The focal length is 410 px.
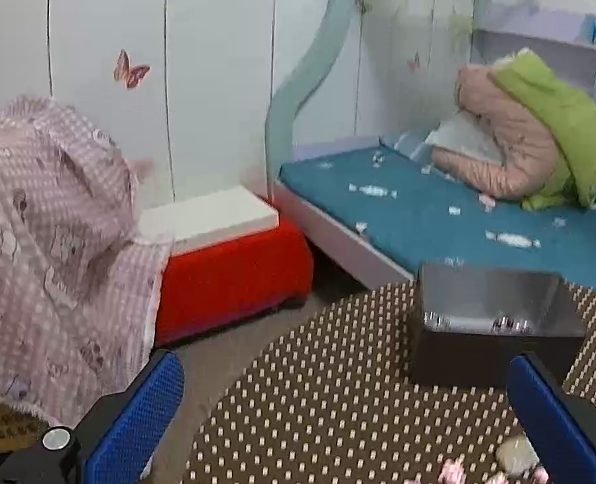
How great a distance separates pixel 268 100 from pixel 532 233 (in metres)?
1.04

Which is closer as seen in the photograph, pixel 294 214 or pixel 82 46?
pixel 82 46

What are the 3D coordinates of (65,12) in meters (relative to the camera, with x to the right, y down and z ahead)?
(-0.757, -0.708, 0.975)

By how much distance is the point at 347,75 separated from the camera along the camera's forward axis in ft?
5.16

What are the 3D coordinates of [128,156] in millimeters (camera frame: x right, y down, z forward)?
(-591, -290, 1306)

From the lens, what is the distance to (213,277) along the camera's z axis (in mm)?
1254

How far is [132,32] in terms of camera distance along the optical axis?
112.3 centimetres

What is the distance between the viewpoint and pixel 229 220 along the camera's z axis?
4.258 feet

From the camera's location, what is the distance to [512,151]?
1242 millimetres

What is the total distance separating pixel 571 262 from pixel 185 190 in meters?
1.31

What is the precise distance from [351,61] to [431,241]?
887 mm

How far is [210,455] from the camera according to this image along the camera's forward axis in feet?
0.87

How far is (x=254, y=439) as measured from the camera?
0.916 ft

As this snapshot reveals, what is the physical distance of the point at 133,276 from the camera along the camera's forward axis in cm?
109.9

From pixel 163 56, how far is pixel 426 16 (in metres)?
1.19

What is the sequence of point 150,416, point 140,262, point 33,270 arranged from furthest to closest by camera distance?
point 140,262
point 33,270
point 150,416

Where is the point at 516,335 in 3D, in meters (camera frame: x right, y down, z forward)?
(0.163, 0.072, 0.270)

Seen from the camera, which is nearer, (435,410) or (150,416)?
(150,416)

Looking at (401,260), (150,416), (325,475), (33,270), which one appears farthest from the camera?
(401,260)

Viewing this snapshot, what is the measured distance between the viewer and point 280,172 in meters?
1.57

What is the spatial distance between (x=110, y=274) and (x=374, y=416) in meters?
0.98

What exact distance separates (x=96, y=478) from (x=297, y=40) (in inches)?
61.74

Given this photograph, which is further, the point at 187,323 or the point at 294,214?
the point at 294,214
